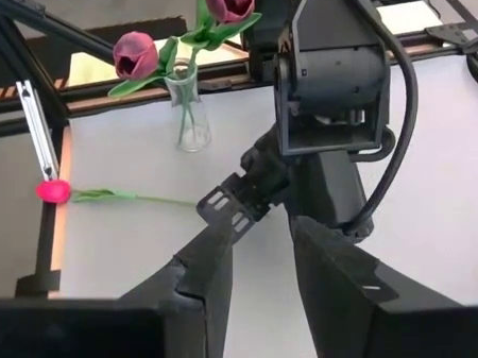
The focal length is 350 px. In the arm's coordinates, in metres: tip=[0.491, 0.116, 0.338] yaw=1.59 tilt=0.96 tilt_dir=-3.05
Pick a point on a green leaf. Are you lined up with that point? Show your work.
Green leaf: at (227, 32)
Spot straight below the gripper: (275, 352)
Gap right in the picture ≈ -0.025 m
Gap up in the picture ≈ 0.224 m
Picture right, in the arm's axes = (cos(yaw), sin(yaw)) = (cos(1.59), sin(1.59)) = (-0.019, 1.000)
Picture up, in the arm's axes = (-sin(yaw), cos(yaw)) = (-1.000, -0.019)
Move = gap right · picture right + gap up · picture up = -0.025 · (-0.019, 1.000) + 0.224 · (-1.000, -0.019) = (-0.224, -0.029) m
New position = tip + move = (0.491, 0.116) + (-0.224, -0.029) = (0.267, 0.087) m
Distance to move = √((-0.224)² + (-0.029)²) = 0.226 m
Lined up (within 0.02 m)? 0.226 ≥ 0.02, so no
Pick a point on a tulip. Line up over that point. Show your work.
Tulip: at (136, 53)
Spot straight below the gripper: (275, 352)
Gap right in the picture ≈ -0.085 m
Gap up in the picture ≈ 0.159 m
Picture right, in the arm's axes = (cos(yaw), sin(yaw)) = (cos(1.59), sin(1.59)) = (-0.019, 1.000)
Picture up, in the arm's axes = (-sin(yaw), cos(yaw)) = (-1.000, -0.019)
Move = gap right · picture right + gap up · picture up = -0.085 · (-0.019, 1.000) + 0.159 · (-1.000, -0.019) = (-0.157, -0.088) m
New position = tip + move = (0.491, 0.116) + (-0.157, -0.088) = (0.334, 0.028) m
Distance to move = √((-0.157)² + (-0.088)²) = 0.180 m
Lined up before moving (within 0.02 m)? 0.180 ≥ 0.02, so no
